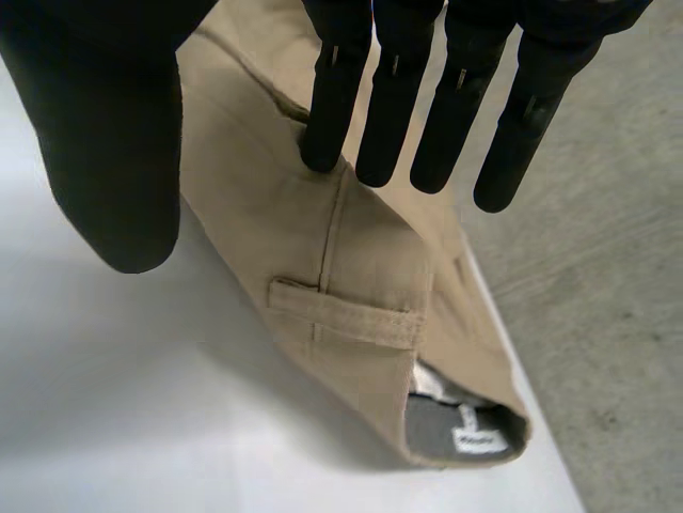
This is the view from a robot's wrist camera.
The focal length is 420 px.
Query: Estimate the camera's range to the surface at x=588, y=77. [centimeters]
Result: Estimated at 65 cm.
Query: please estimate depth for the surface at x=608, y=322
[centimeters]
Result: Around 56 cm.
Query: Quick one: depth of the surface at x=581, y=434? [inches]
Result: It's roughly 22 in from the lens.
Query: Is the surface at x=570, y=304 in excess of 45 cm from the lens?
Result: Yes.
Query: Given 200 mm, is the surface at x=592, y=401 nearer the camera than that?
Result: No.
